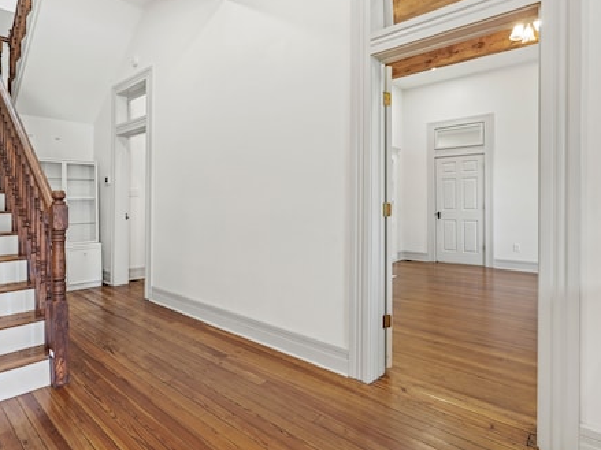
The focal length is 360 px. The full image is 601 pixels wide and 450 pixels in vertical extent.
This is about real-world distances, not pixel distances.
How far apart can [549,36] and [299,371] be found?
2281mm

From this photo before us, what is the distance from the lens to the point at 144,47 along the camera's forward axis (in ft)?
13.2

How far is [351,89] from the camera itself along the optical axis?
238 cm

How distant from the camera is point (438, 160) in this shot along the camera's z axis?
23.3 ft

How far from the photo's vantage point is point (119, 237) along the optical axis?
452 centimetres

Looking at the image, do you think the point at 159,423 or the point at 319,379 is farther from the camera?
the point at 319,379

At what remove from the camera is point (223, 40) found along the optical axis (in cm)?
316

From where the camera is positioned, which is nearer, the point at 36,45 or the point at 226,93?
the point at 226,93

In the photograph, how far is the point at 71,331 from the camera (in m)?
2.92

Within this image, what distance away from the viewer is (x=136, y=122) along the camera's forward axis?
4.16 metres

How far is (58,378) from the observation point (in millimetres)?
2060

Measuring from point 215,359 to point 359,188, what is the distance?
5.22 ft

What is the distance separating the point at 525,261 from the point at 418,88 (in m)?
3.54

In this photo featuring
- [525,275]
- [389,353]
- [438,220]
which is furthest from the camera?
[438,220]

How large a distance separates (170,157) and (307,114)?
185 cm

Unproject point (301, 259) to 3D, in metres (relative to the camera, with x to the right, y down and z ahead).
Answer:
(-0.01, 0.25, 2.72)

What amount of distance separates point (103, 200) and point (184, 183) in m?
1.88

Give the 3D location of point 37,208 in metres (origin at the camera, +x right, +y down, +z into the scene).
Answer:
(-1.82, -0.11, 2.25)

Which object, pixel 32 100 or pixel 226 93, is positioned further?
pixel 32 100

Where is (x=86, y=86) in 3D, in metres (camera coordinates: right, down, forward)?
(-2.89, -1.87, 4.39)

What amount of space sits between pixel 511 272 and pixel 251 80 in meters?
5.18

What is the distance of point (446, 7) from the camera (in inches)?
80.1

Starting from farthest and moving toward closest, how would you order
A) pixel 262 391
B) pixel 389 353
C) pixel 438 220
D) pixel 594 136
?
1. pixel 438 220
2. pixel 389 353
3. pixel 262 391
4. pixel 594 136
